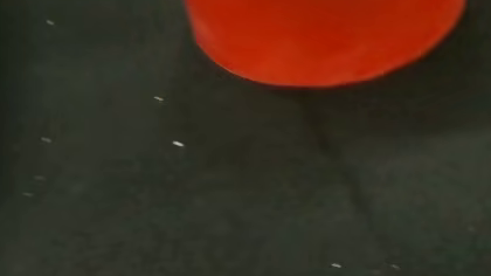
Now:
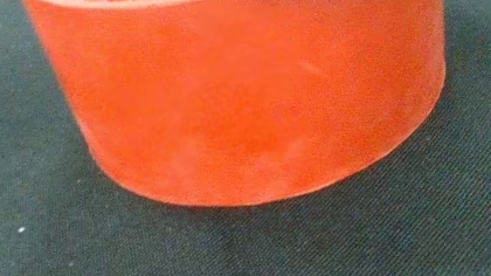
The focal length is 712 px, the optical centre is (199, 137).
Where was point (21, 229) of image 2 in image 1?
[159, 98]
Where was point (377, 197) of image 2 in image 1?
[413, 83]
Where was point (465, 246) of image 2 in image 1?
[471, 114]
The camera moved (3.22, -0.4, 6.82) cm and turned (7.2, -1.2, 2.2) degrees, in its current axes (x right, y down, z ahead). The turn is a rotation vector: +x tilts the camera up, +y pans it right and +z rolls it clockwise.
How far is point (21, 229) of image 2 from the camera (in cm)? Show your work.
In image 1: (159, 98)
Lens distortion: small
Without the rotation = (159, 98) rotated by (-7.2, 1.2, -2.2) degrees = (174, 189)
Parallax in x = 174 − 21 = 153 px
Pixels from centre = 174 − 199 = -25 px
Depth = (focal length × move right − pixels from centre × move ahead) / parallax = (712 × 3.22 − (-25) × 6.82) / 153 = (2292.64 − (-170.5)) / 153 = 2463.14 / 153 = 16.1 cm
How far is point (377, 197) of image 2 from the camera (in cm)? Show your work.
In image 1: (413, 83)
Lens distortion: small
Without the rotation = (413, 83) rotated by (-7.2, 1.2, -2.2) degrees = (428, 164)
Parallax in x = 428 − 377 = 51 px
Pixels from centre = 428 − 199 = 229 px
Depth = (focal length × move right − pixels from centre × move ahead) / parallax = (712 × 3.22 − 229 × 6.82) / 51 = (2292.64 − 1561.78) / 51 = 730.86 / 51 = 14.3 cm
